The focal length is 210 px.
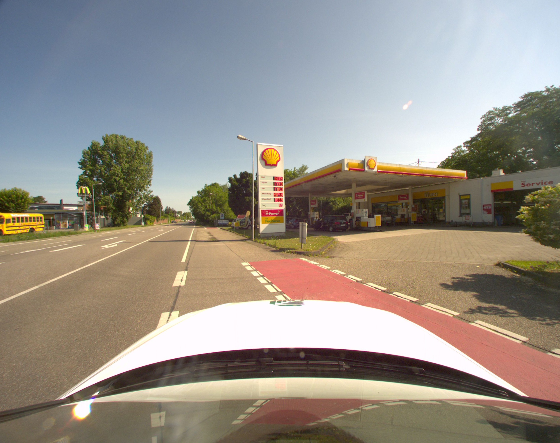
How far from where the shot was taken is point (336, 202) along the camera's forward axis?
141ft

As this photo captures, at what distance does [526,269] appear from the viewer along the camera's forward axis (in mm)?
5604

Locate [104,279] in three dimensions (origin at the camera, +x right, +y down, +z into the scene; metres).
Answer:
(-4.64, 1.52, 5.43)

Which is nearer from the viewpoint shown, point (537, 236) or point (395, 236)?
point (537, 236)

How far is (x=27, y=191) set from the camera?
1177 inches

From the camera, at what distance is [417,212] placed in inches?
977

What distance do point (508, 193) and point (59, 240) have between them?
4202 centimetres

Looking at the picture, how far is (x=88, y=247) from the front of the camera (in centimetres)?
1225

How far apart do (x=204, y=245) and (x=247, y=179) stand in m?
33.5

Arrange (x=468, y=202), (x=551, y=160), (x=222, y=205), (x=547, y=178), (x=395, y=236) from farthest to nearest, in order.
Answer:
1. (x=222, y=205)
2. (x=551, y=160)
3. (x=468, y=202)
4. (x=547, y=178)
5. (x=395, y=236)

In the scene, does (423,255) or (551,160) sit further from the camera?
(551,160)

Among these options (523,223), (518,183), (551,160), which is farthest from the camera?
(551,160)

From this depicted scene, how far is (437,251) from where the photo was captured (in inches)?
367

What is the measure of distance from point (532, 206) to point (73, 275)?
12.2 meters

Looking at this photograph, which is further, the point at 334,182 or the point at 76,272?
the point at 334,182

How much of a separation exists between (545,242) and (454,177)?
741 inches

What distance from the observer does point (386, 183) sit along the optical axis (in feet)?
74.1

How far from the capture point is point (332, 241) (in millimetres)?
12709

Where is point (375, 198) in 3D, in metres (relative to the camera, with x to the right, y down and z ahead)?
(13.80, -3.25, 31.67)

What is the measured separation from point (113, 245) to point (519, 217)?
1829 centimetres

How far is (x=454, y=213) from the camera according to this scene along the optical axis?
21791 millimetres

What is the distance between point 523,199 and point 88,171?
7392 cm

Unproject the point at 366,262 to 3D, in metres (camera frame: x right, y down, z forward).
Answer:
(2.98, 1.51, 7.59)
